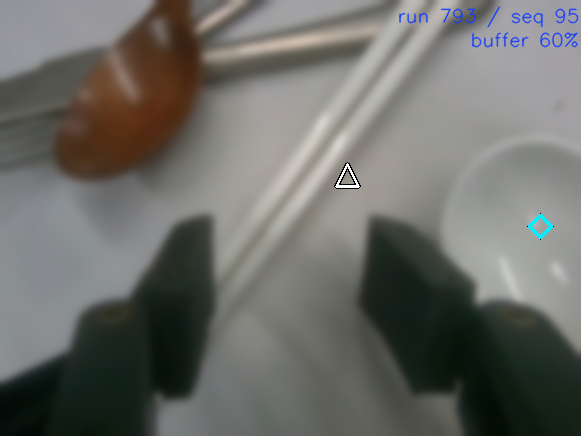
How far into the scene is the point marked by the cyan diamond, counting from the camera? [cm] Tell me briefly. Maybe 10.9 centimetres.
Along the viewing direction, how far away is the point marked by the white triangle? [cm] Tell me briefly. Maybe 12.9 centimetres.
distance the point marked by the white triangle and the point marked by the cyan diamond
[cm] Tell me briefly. That's roughly 5.3 centimetres.
